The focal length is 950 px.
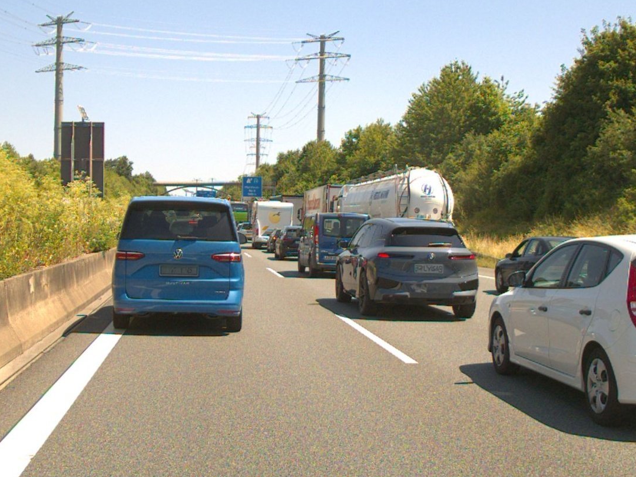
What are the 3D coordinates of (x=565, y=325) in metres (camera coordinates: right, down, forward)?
(2.17, 0.73, 8.59)

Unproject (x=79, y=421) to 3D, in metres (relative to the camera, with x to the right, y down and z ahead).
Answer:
(-1.83, 1.34, 7.21)

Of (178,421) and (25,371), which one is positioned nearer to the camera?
(178,421)

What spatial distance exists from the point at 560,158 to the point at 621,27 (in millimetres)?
7474

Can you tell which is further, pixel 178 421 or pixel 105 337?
pixel 105 337

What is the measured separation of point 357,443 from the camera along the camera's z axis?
267 inches

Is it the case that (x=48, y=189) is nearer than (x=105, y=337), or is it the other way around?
(x=105, y=337)

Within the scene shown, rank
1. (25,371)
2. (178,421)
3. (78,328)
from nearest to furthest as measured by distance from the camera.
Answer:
(178,421) → (25,371) → (78,328)

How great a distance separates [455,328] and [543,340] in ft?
18.4

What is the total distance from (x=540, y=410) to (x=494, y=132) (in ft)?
231

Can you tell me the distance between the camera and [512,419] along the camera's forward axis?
7765 mm

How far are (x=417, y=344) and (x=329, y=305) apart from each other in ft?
19.3

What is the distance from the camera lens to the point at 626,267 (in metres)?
7.81

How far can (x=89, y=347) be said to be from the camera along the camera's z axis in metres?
11.4

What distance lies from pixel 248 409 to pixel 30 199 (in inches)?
277

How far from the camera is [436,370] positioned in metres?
10.6

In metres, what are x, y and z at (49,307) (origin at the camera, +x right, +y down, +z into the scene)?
(-3.99, 0.98, 13.86)

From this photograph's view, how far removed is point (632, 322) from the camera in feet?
24.6

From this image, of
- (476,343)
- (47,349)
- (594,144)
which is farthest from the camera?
(594,144)

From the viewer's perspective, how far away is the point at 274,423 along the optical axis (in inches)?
292

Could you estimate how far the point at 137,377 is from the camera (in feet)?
30.8

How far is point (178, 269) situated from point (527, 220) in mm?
46411

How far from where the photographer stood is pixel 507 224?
194ft
